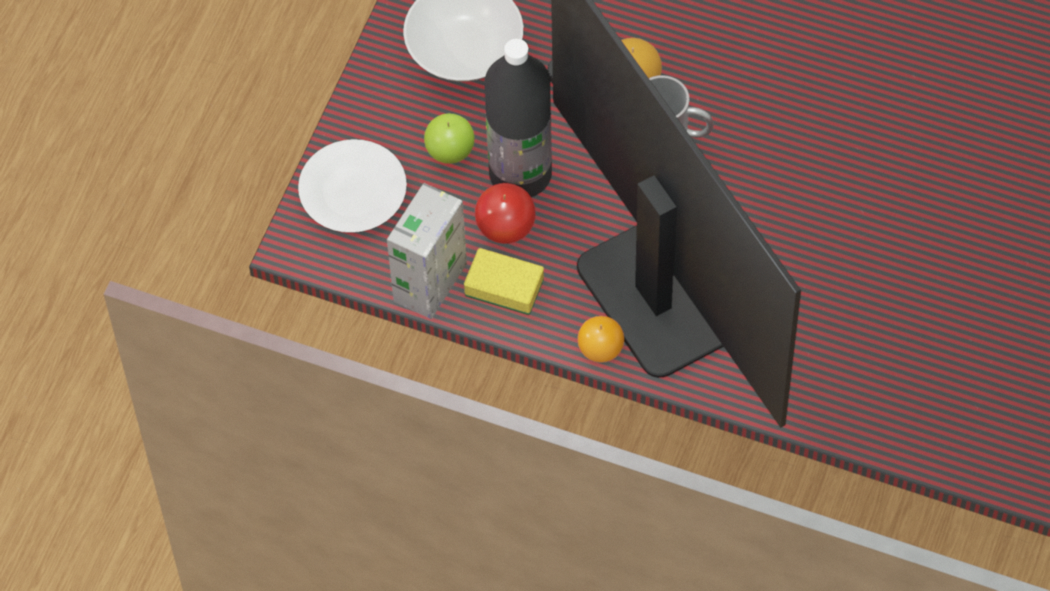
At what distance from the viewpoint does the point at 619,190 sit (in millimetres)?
4389

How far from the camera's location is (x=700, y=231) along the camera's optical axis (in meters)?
4.145

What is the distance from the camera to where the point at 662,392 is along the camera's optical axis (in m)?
4.370

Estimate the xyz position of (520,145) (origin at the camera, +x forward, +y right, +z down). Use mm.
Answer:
(4398, -7, -202)

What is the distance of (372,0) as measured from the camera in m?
5.756

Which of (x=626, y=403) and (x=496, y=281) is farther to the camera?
(x=626, y=403)

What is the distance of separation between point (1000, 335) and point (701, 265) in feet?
1.531

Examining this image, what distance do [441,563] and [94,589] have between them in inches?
43.83

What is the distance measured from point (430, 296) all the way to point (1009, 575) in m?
1.293

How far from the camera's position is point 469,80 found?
14.990 ft

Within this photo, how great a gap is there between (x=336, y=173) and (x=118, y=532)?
3.242 feet

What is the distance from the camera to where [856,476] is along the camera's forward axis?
208.12 inches

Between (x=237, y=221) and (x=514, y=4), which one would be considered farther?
(x=237, y=221)

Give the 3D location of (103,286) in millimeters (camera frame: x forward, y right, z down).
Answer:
(5483, -708, -14)

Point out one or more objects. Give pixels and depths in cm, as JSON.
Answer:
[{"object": "sponge", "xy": [504, 281], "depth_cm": 441.7}, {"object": "box", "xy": [427, 250], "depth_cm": 428.6}]

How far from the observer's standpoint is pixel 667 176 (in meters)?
4.166

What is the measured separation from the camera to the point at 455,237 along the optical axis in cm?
436.6
